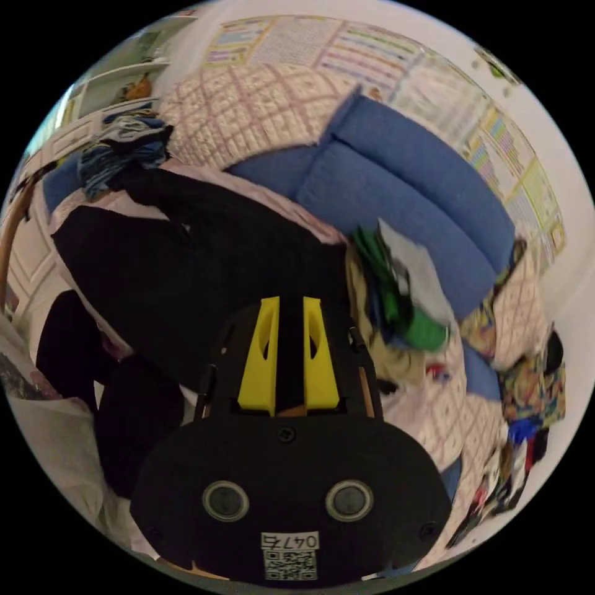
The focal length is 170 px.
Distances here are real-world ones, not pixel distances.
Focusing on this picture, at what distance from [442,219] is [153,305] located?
0.996 m

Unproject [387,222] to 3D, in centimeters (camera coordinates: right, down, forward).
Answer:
(32.8, -29.9, 56.6)

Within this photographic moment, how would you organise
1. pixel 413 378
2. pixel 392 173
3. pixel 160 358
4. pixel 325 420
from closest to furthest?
pixel 325 420
pixel 160 358
pixel 413 378
pixel 392 173

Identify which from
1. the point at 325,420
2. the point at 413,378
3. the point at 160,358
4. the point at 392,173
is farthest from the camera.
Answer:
the point at 392,173

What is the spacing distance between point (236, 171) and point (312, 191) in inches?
13.78

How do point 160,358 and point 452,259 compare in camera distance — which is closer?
point 160,358

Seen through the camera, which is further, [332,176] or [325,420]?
[332,176]

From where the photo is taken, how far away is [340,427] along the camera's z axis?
0.155 ft

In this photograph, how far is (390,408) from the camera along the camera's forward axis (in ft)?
1.229

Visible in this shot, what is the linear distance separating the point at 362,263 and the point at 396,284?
19.3 centimetres

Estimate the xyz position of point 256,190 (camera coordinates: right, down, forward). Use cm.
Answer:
(-17.9, -46.3, 62.3)

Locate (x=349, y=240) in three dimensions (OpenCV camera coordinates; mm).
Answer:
(194, -244, 641)

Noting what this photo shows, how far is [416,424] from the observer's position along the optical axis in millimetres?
401

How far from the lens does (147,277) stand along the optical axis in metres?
0.304

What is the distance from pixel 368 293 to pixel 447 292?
1.775 feet

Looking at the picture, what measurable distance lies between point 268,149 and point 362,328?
2.364 feet

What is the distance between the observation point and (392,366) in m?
0.336

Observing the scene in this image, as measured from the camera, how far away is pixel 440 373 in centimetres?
46.8

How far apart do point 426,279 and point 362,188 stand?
1.363 feet

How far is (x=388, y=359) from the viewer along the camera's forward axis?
0.333m

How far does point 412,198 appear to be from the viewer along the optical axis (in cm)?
52.7

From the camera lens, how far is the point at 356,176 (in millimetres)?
531

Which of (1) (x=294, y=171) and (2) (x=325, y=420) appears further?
(1) (x=294, y=171)
